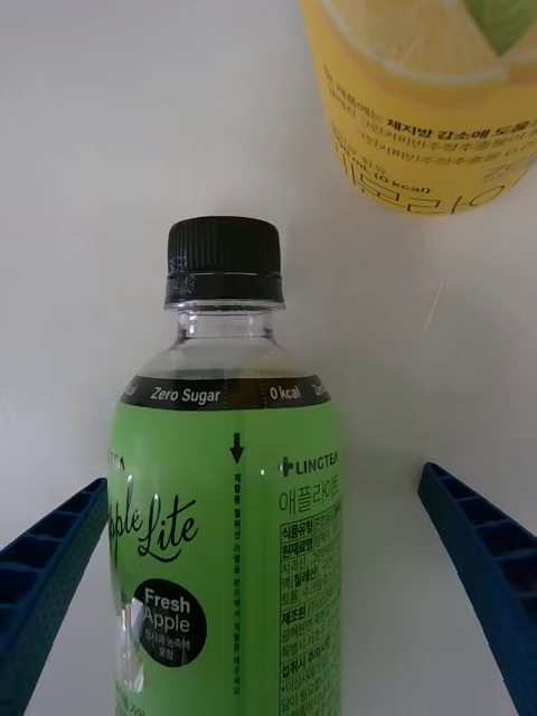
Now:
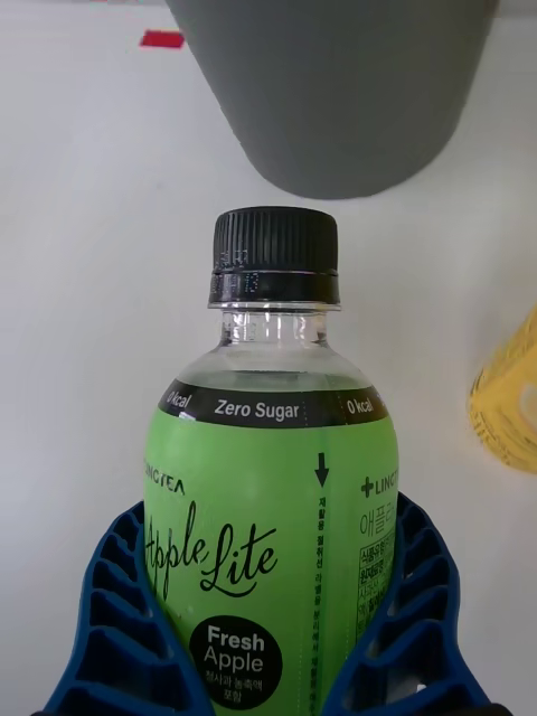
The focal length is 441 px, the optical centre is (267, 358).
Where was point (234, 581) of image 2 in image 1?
moved
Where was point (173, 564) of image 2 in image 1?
moved
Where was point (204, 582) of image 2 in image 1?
moved
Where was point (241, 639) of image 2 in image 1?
moved
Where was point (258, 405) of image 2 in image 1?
moved
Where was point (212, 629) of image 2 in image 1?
moved
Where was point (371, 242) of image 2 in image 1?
out of view
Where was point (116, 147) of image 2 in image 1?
out of view
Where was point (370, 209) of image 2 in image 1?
out of view
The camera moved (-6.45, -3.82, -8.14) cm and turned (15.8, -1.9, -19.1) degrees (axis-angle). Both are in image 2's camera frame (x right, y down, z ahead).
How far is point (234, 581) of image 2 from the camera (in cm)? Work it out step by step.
Match in image 1: it moved, so can't triangulate
Depth ≈ 9.4 cm
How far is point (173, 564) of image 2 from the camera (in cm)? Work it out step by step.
Match in image 1: it moved, so can't triangulate
Depth ≈ 10.0 cm
